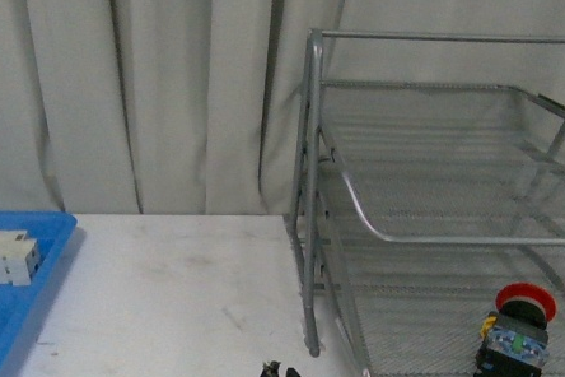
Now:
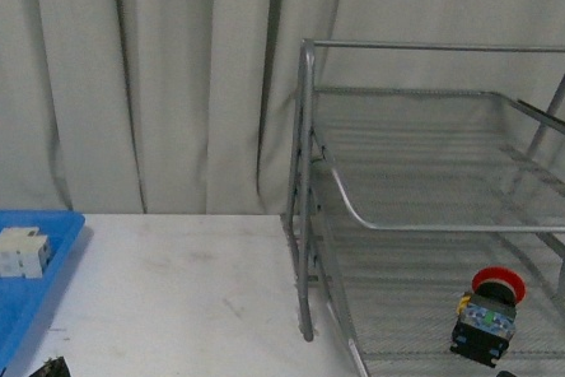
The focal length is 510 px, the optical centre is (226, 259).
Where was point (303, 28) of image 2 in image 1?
[308, 21]
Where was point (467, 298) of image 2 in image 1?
[493, 319]
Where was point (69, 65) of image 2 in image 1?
[58, 58]
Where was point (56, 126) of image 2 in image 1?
[46, 123]
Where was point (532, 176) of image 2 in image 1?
[557, 179]
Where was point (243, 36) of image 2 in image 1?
[245, 26]
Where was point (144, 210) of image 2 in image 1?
[140, 211]
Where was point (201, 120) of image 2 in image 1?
[200, 116]
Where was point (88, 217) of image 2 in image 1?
[80, 218]
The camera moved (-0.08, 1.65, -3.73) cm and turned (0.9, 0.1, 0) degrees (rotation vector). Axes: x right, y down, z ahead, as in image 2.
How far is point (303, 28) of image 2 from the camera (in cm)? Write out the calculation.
Match in image 1: (308, 21)
Lens distortion: small
With the camera's turn undone = (308, 21) rotated by (-0.9, -0.1, 0) degrees = (307, 31)
Parallax in x = 307 - 303 = 4 px, too small to triangulate
Depth ≈ 58.9 cm
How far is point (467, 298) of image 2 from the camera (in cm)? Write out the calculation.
Match in image 1: (493, 319)
Lens distortion: small
With the camera's turn undone = (493, 319) rotated by (-0.9, -0.1, 0) degrees = (492, 327)
Parallax in y = 327 - 298 = 29 px
Pixels from centre = 327 - 259 = 68 px
Depth = (focal length · move down - pixels from centre · move ahead) / parallax = (510 · 1.65 - 68 · (-3.73)) / 29 = (841.5 - (-253.64)) / 29 = 1095.14 / 29 = 37.8 cm
